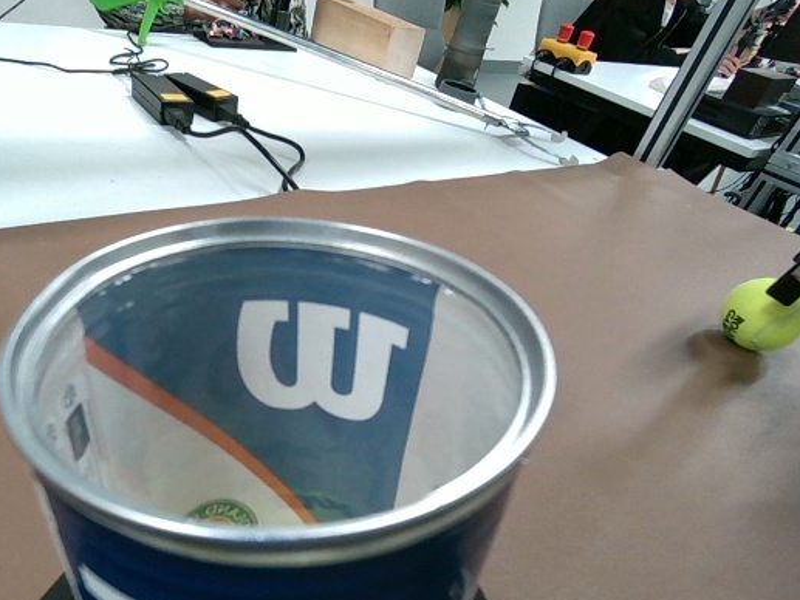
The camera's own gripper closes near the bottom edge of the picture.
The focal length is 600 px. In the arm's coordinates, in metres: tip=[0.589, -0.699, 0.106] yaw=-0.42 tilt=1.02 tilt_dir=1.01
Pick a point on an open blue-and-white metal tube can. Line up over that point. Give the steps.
Open blue-and-white metal tube can: at (274, 503)
Spot straight below the gripper: (273, 596)
Offset right in the image ≈ -0.005 m
Offset up in the image ≈ 0.007 m
Image right, in the arm's axes = (cos(yaw), sin(yaw)) = (cos(-0.42), sin(-0.42)) = (0.913, -0.408)
Image up, in the arm's axes = (-sin(yaw), cos(yaw)) = (0.408, 0.913)
Move = offset right * image right + offset up * image up = -0.005 * (0.913, -0.408) + 0.007 * (0.408, 0.913) = (-0.002, 0.008) m
Goal = tip + move = (0.589, -0.699) + (-0.002, 0.008) = (0.587, -0.691) m
Distance to move = sqrt((-0.002)^2 + 0.008^2) = 0.008 m
Lined up before moving (within 0.02 m)? 0.008 < 0.02, so yes
